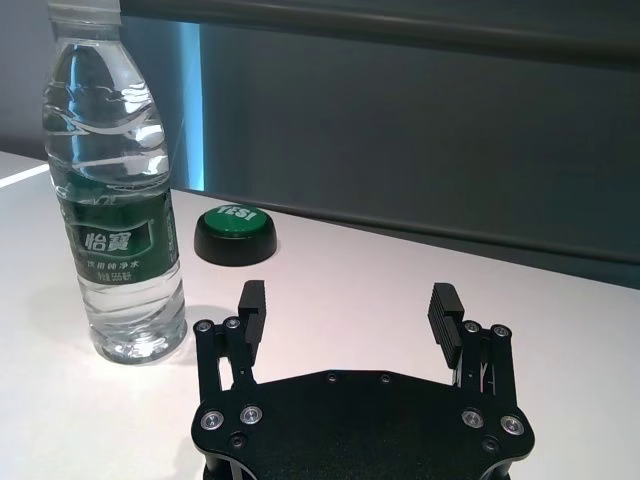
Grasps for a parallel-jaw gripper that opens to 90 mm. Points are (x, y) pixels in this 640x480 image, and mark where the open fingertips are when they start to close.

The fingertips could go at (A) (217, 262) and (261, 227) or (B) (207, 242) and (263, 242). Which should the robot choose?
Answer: A

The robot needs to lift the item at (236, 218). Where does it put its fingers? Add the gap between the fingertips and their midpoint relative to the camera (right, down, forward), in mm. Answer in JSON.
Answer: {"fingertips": [[190, 242], [279, 241]], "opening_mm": 90, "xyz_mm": [-89, -2, 407]}

